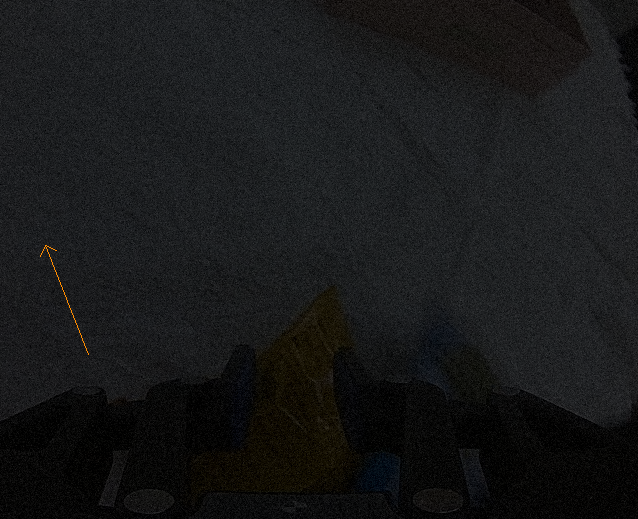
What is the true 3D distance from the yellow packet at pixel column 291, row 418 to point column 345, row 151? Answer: 14.6 cm
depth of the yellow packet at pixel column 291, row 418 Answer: 13.9 cm
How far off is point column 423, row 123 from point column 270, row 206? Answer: 11.9 cm
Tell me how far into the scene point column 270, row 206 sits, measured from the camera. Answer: 21.3 cm
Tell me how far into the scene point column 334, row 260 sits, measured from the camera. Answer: 22.0 cm
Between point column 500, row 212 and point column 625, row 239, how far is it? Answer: 17.2 cm
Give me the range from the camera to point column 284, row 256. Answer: 20.9 cm
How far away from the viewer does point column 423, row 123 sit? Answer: 27.6 cm
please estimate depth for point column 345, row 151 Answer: 24.3 cm
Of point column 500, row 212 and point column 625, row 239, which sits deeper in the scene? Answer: Point column 625, row 239
